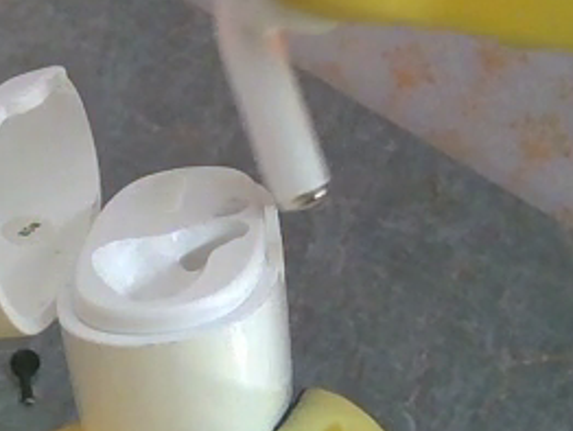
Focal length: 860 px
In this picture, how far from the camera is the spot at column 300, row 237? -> 65.5 cm
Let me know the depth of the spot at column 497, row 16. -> 7.2 cm
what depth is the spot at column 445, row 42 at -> 84.0 cm
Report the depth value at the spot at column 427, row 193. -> 75.9 cm
